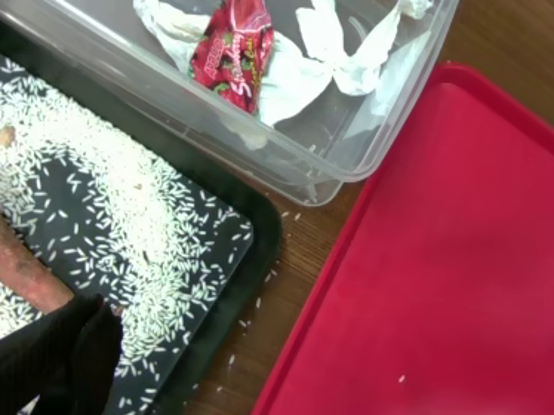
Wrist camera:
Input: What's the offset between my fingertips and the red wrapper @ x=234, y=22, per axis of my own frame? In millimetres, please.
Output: Left 82 millimetres, up 2 millimetres, forward 281 millimetres
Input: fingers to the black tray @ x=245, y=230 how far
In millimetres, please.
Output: 255 millimetres
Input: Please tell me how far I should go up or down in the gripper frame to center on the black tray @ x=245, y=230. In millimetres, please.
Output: Down 128 millimetres
